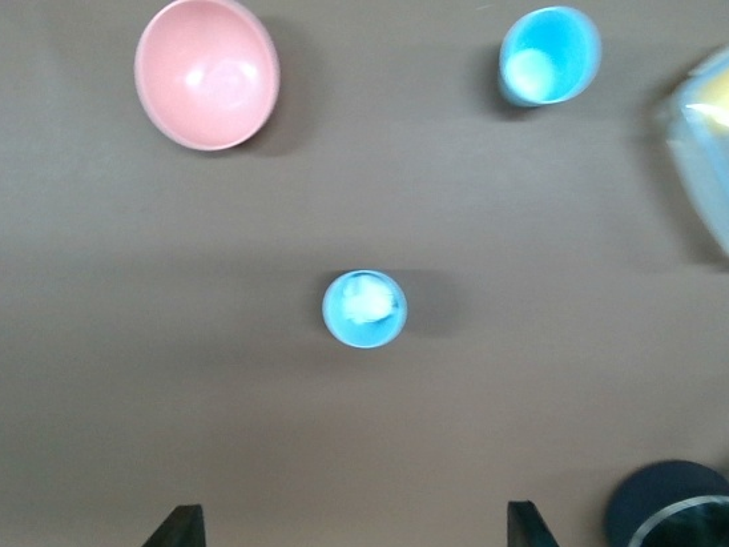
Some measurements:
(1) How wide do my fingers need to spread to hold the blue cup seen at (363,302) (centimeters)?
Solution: 9.2
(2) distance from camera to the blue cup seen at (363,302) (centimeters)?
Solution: 57.5
